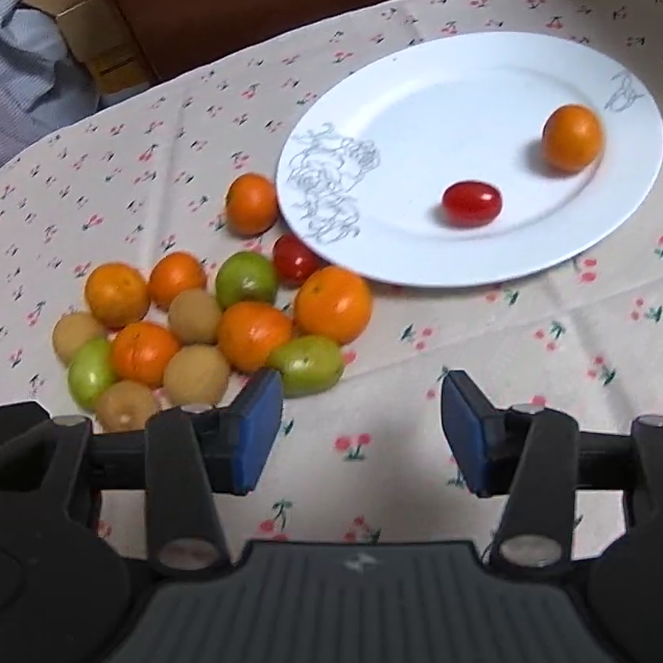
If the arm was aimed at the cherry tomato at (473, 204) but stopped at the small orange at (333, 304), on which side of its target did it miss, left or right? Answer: left
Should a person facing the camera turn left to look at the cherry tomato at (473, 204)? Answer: yes
